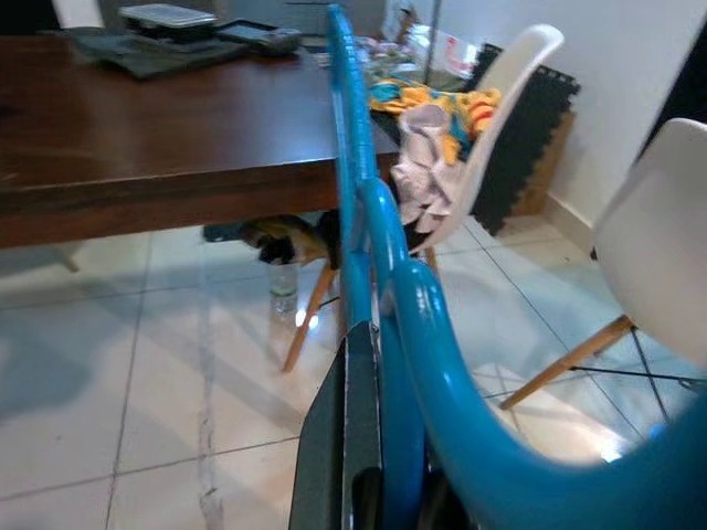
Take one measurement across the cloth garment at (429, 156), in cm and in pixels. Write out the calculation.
Actual span: about 22.7 cm
Endpoints: (417, 231), (438, 105)
Apparent span = sqrt((438 - 417)^2 + (231 - 105)^2) = 128 px
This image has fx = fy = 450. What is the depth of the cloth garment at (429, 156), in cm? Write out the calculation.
Distance from the camera = focal length * actual span / apparent span = 450 * 22.7 / 128 = 79.8 cm
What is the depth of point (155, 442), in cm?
95.3
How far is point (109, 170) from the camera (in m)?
0.458
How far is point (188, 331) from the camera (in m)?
1.176
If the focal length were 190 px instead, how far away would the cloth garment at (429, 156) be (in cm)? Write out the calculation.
Distance from the camera = focal length * actual span / apparent span = 190 * 22.7 / 128 = 33.7 cm
